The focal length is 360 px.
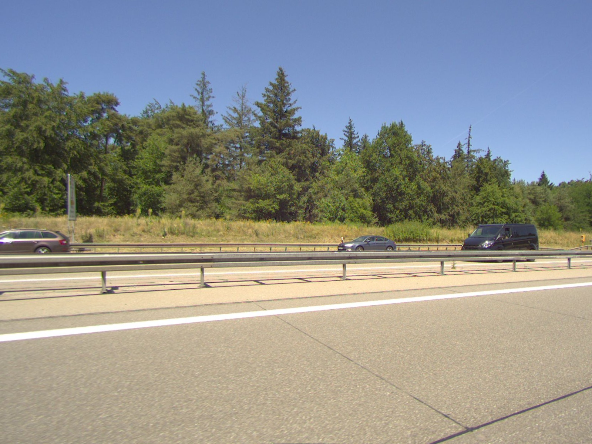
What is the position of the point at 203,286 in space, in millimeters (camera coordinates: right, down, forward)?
(-2013, 1365, 8011)

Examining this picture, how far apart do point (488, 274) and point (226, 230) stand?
22.6 metres

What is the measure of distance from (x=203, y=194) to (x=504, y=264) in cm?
3944

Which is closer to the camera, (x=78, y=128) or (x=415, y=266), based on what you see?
(x=415, y=266)

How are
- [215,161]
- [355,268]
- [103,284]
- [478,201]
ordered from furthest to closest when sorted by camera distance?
[478,201] > [215,161] > [355,268] > [103,284]

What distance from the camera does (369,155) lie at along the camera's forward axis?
55.8 m

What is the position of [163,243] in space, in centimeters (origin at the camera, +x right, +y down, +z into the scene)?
(-896, 138, 2496)

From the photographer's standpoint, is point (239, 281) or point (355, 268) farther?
point (355, 268)

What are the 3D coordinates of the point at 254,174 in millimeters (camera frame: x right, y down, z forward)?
(-4850, -5369, 43272)

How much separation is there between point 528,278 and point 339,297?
7.06 metres

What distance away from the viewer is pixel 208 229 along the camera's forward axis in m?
29.9

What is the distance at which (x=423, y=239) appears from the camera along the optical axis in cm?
3988

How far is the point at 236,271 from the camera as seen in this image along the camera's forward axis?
11.3 metres

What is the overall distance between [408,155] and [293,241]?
34.7 meters

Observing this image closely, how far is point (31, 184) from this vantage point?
33663 mm

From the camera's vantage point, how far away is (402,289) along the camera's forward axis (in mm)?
8227

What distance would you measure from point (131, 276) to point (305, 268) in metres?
5.30

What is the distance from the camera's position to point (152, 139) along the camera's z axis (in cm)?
4577

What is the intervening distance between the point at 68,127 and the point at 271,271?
42.3m

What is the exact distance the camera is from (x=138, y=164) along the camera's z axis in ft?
148

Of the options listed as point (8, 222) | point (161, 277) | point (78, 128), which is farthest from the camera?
point (78, 128)

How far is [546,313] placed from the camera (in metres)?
6.39
